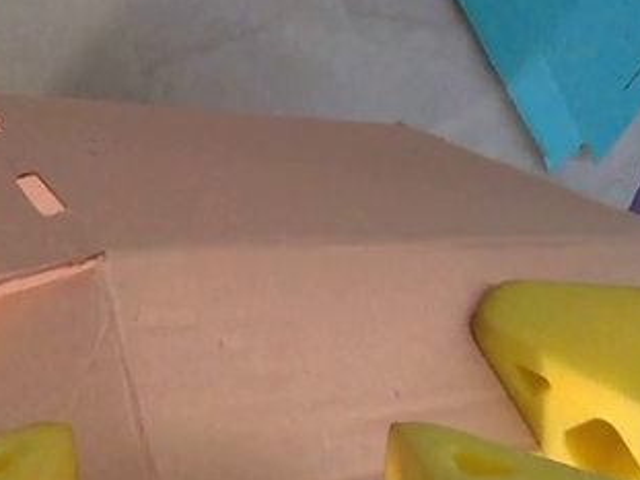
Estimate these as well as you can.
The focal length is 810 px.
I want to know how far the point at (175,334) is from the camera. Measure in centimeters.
About 11.2 cm.
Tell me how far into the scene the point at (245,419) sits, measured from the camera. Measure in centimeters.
About 11.2 cm.
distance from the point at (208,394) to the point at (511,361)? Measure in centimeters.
About 5.5 cm.
